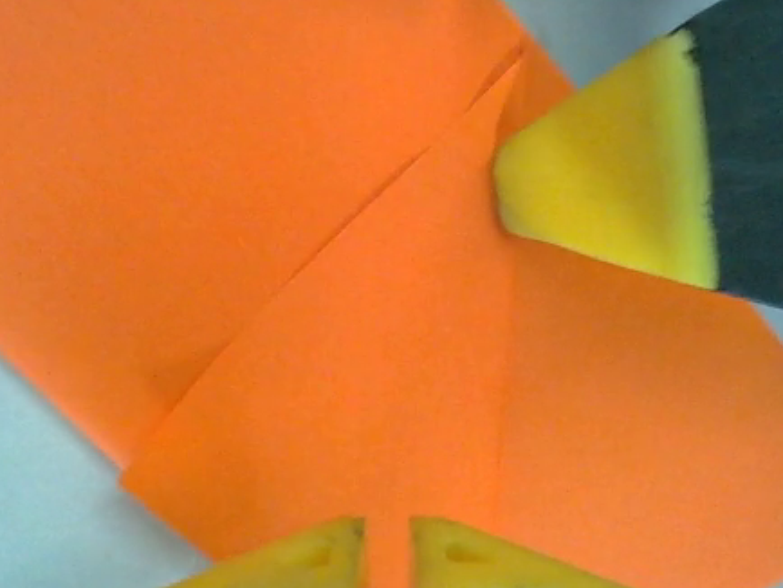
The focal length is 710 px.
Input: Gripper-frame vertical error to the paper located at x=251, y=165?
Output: up 1.5 inches
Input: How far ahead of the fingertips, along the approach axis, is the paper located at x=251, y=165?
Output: about 2.0 inches
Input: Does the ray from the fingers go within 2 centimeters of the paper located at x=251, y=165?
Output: no
